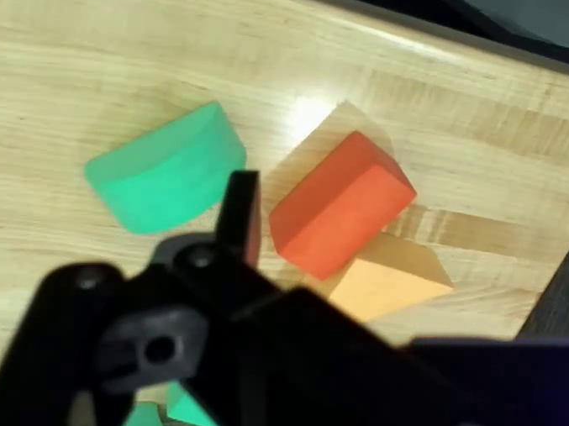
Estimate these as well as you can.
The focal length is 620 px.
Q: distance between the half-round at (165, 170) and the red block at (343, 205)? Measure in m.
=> 0.096 meters
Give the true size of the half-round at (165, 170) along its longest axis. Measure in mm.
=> 76 millimeters
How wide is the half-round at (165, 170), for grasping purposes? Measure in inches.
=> 2.1 inches
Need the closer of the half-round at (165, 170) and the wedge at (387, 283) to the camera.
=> the half-round
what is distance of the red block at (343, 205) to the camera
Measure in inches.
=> 13.2 inches
